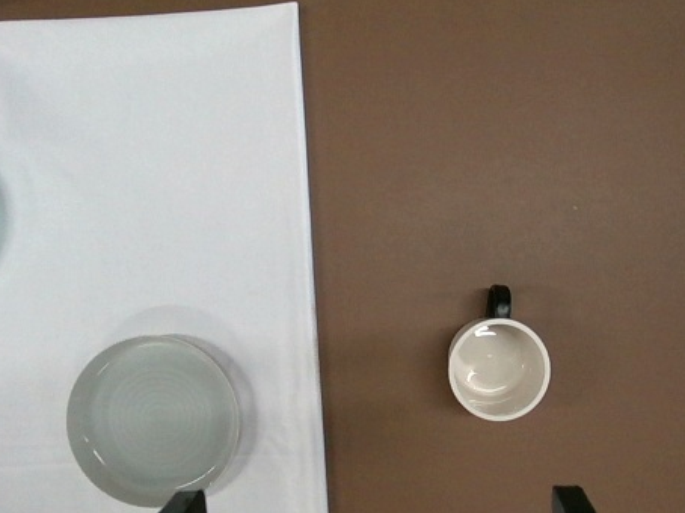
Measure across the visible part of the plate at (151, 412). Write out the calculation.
Actual size ≈ 18.0 cm
Edges: (73, 450), (232, 387)
Size in pixels = sqrt((232 - 73)^2 + (450 - 387)^2) = 171 px
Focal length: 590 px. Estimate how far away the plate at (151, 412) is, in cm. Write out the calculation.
Depth = focal length * actual size / size in pixels = 590 * 18.0 / 171 = 62.1 cm
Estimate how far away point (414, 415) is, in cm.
62.4
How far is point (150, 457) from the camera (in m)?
0.62
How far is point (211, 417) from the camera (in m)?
0.62
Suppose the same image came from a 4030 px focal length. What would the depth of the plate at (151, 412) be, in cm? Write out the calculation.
Depth = focal length * actual size / size in pixels = 4030 * 18.0 / 171 = 424.2 cm
